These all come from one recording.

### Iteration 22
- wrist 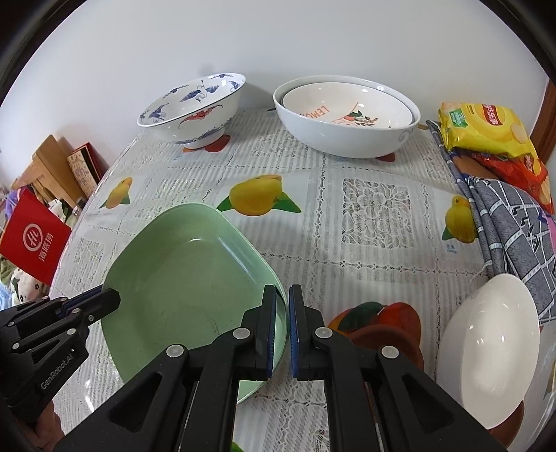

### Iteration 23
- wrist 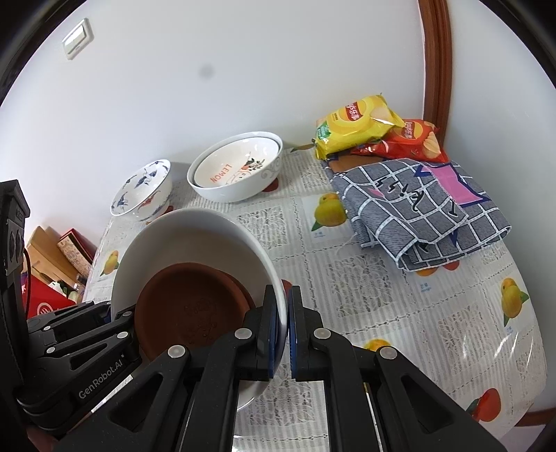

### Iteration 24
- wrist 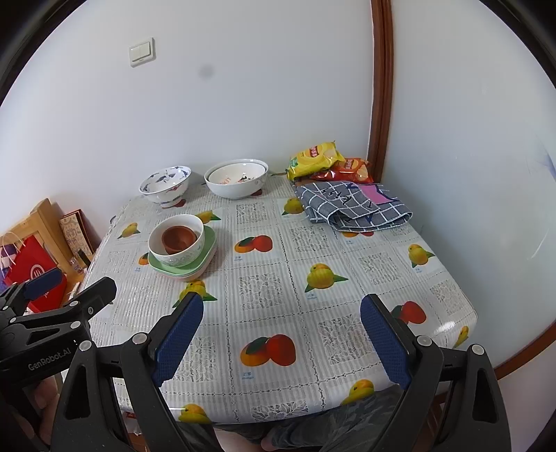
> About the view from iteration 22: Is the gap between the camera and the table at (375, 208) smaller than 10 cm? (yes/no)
No
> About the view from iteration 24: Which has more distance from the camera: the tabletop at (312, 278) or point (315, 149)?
point (315, 149)
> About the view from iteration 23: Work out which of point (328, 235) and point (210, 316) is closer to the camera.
point (210, 316)
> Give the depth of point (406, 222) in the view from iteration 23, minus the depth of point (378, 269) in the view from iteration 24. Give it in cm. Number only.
-16.3
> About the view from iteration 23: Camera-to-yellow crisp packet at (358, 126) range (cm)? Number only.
33.5
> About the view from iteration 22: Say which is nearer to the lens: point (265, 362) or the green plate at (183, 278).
point (265, 362)
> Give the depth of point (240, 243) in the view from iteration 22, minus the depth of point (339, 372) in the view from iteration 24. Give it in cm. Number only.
-11.4
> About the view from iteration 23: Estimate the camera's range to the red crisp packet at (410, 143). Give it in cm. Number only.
32.1
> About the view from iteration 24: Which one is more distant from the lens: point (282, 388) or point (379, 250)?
point (379, 250)
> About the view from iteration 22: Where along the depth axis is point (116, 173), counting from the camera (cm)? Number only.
30.5
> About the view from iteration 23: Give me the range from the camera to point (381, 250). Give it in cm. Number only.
27.2
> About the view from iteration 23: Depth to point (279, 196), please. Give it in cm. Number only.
37.8
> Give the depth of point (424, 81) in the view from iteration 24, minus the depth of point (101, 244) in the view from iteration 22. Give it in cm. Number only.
18.8
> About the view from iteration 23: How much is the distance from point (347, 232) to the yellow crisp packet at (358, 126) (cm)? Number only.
20.2
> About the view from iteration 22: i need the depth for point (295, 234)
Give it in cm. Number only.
20.0
